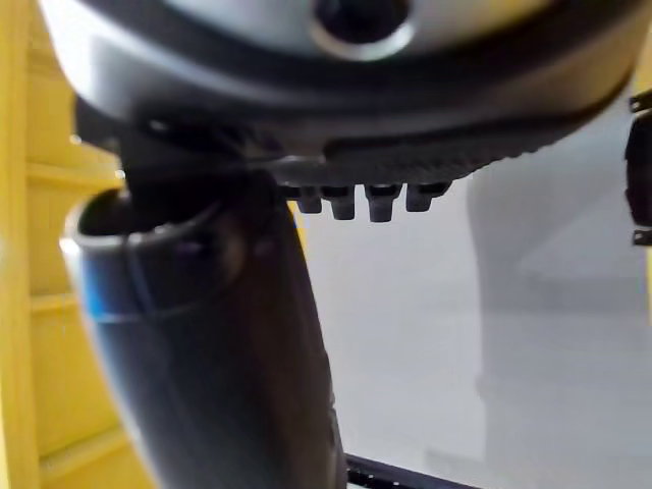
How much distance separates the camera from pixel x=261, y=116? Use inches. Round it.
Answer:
Approximately 2 inches
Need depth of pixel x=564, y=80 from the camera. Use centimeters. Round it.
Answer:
Approximately 5 centimeters
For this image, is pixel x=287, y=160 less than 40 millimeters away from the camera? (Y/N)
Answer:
N
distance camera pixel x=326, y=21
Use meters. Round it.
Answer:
Approximately 0.04 meters
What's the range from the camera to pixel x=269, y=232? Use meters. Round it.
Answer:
Approximately 0.05 meters
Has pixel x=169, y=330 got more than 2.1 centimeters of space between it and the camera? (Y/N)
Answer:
Y
